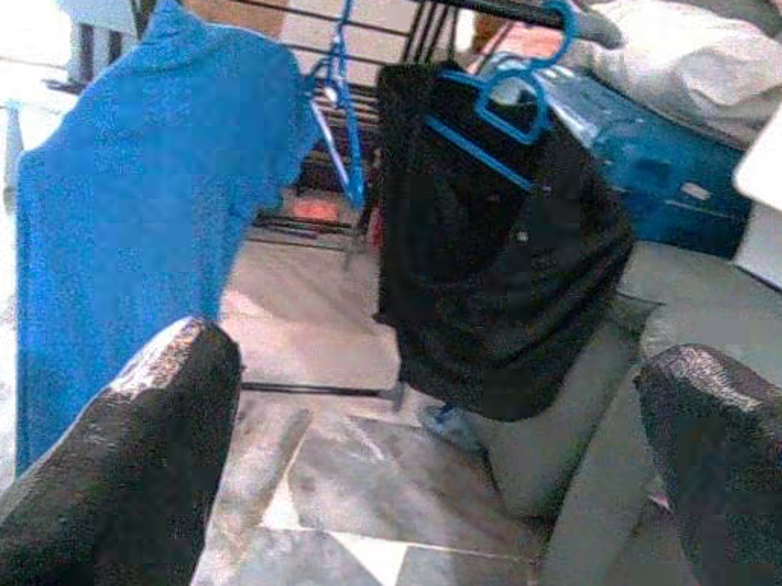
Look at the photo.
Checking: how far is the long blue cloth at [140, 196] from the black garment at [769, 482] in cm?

approximately 54.6 cm

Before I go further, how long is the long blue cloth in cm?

approximately 37.1 cm

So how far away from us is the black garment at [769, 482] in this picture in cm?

approximately 7.1 cm

